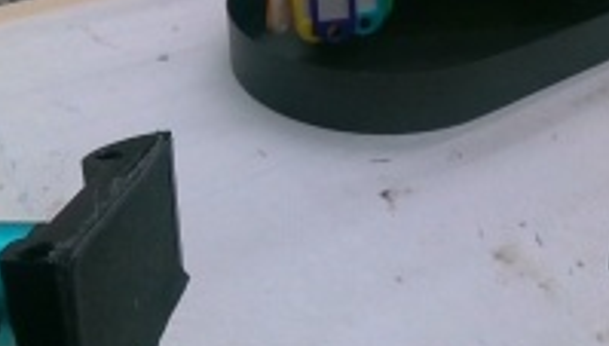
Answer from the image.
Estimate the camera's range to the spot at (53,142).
295mm

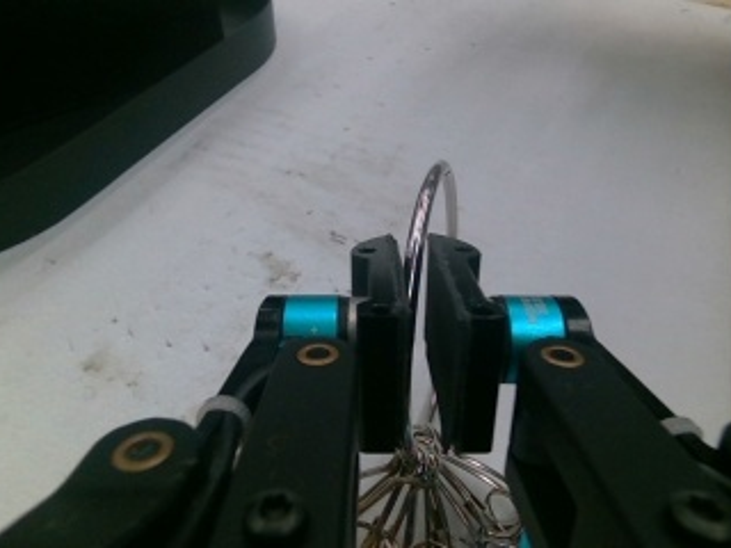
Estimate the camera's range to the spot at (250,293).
200mm

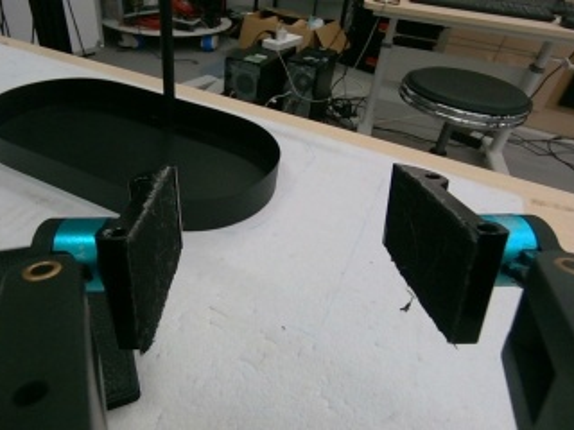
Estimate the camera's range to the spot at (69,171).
287mm

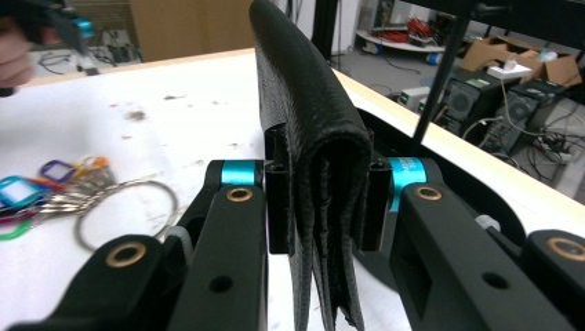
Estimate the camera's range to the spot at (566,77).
1976mm

